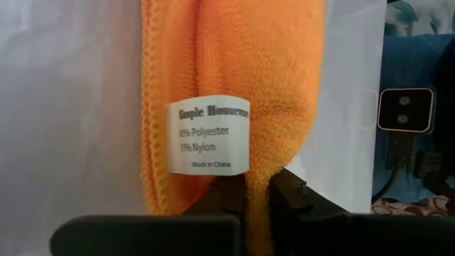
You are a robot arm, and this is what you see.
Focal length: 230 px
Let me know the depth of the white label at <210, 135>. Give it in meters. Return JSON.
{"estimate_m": 0.080}
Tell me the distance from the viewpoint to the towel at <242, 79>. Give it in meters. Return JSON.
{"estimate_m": 0.087}
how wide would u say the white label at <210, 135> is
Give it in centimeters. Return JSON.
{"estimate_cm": 3.0}
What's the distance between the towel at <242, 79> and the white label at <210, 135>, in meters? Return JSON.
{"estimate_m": 0.025}
